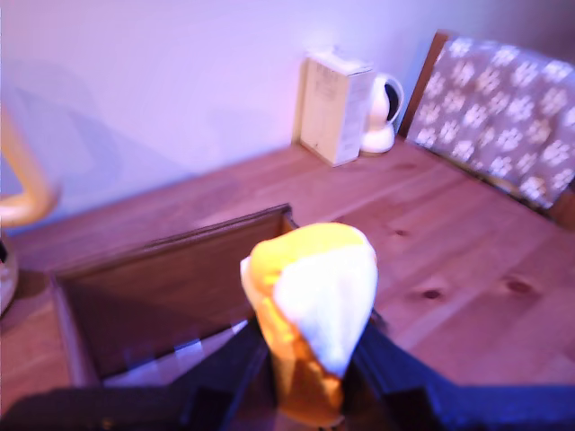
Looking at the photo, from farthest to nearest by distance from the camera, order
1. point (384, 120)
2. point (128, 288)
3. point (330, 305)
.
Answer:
point (384, 120)
point (128, 288)
point (330, 305)

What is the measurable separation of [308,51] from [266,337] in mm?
553

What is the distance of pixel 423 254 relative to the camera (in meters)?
0.504

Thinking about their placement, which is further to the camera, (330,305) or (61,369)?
(61,369)

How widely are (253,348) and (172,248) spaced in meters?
0.211

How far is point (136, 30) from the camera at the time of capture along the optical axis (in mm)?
429

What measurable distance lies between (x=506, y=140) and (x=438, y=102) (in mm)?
122

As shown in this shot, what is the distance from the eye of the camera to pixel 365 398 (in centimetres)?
8.3

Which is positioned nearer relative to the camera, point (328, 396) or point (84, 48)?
point (328, 396)

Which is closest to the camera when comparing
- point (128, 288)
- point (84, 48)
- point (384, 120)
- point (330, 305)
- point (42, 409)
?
point (42, 409)

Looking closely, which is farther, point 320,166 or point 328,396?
point 320,166

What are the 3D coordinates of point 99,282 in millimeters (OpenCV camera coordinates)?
(-129, 43, 276)

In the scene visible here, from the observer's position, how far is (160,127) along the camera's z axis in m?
0.519

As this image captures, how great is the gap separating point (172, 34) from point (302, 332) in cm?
45.5

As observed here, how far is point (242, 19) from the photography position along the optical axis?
1.611 ft

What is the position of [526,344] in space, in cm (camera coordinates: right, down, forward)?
(23.8, 12.7, 41.2)

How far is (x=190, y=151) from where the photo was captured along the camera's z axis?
0.568 metres

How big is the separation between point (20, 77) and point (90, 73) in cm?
6.5

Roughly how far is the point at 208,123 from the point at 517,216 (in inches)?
17.86

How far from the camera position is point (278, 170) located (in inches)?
24.75

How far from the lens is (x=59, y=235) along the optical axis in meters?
0.485

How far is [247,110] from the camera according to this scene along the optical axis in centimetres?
58.3

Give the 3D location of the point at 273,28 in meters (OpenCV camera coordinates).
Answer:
(-0.021, -0.246, 0.524)
